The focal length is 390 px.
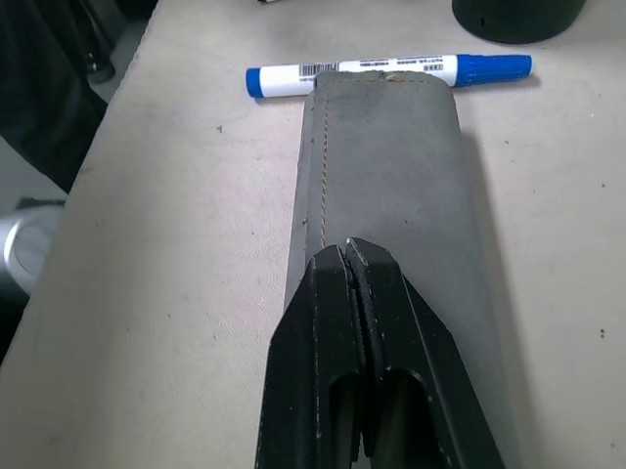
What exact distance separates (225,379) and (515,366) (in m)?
0.095

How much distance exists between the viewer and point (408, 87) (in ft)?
0.455

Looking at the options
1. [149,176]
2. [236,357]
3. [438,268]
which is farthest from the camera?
[149,176]

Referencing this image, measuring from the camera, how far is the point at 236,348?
0.138 meters

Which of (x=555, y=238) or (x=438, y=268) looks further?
(x=555, y=238)

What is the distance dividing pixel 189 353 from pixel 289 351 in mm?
89

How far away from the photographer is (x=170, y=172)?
18.2 centimetres

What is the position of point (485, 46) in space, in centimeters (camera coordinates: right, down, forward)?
(8.8, -9.3, 18.9)

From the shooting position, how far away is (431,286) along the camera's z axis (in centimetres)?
9.8

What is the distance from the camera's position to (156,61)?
226 mm

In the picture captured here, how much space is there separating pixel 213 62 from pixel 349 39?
0.249 ft

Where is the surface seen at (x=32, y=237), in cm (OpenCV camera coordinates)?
(-22.6, 0.2, 31.6)

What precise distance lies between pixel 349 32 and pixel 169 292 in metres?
0.163

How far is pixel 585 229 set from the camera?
0.137 meters

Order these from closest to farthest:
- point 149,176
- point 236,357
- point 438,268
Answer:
point 438,268
point 236,357
point 149,176

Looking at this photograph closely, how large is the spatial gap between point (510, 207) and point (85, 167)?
19.7 centimetres

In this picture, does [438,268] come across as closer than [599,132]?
Yes

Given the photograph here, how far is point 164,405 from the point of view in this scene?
132 mm

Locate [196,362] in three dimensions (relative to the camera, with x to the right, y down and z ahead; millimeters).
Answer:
(-40, 45, 138)

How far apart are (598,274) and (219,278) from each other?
134 mm

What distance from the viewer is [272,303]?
143 millimetres

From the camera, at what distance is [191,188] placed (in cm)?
17.5

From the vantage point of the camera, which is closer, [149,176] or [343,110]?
[343,110]
